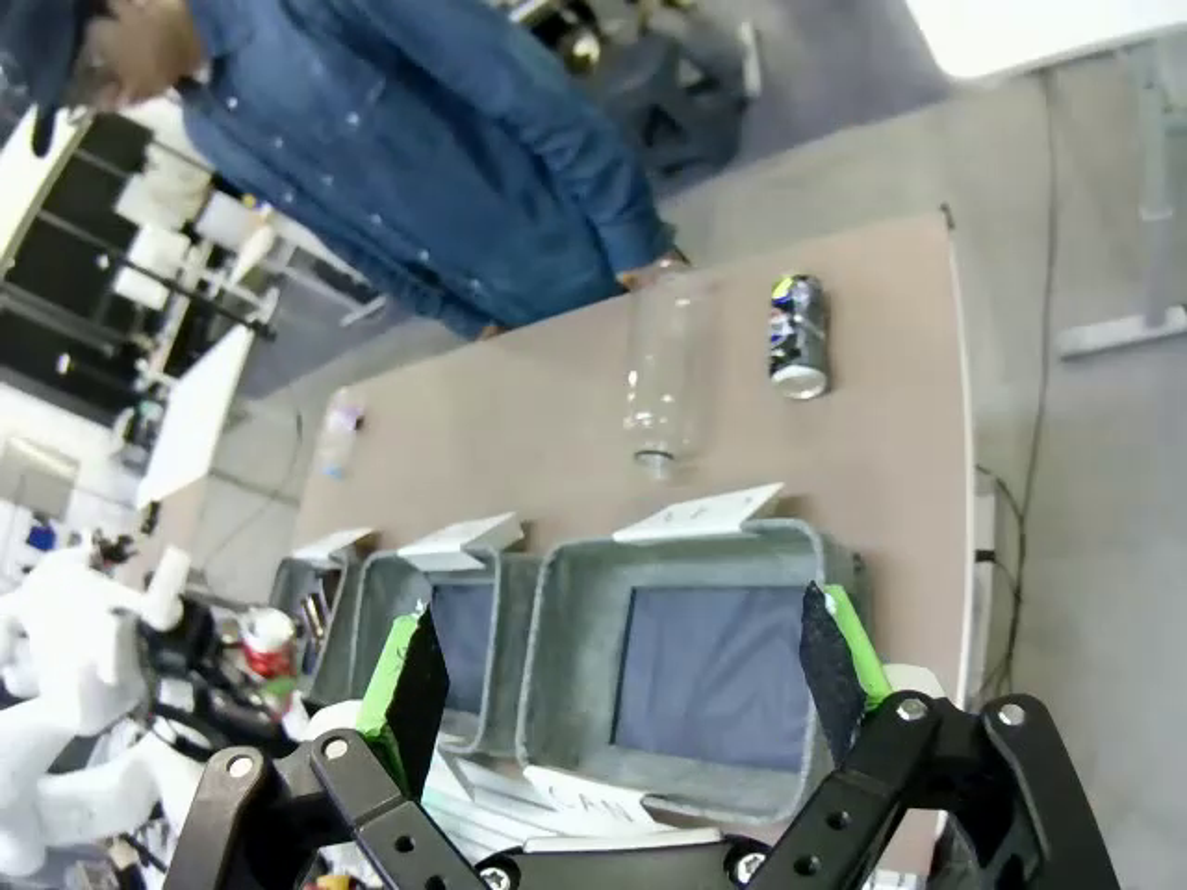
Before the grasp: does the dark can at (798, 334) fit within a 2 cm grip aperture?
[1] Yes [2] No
[2]
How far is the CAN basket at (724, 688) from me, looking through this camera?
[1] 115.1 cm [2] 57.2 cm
[2]
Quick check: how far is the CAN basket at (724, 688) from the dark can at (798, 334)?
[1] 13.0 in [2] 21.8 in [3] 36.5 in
[1]
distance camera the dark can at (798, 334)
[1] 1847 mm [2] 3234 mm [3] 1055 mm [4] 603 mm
[4]
